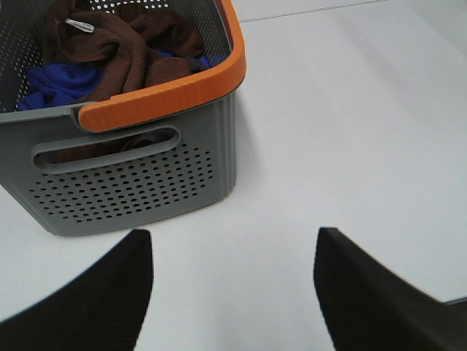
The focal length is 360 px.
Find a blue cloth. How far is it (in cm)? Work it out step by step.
Location: (57, 84)
Opposite edges: (30, 87), (101, 78)
Size in pixels = sqrt((101 - 30)^2 + (87 - 78)^2) = 72 px
Actual size: about 9.5 cm
Distance from the camera = focal length * actual size / size in pixels = 360 * 9.5 / 72 = 47.5 cm
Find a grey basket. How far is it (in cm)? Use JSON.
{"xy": [128, 189], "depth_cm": 35.4}
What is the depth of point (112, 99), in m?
0.27
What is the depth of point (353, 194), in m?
0.44
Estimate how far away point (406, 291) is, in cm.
8.0
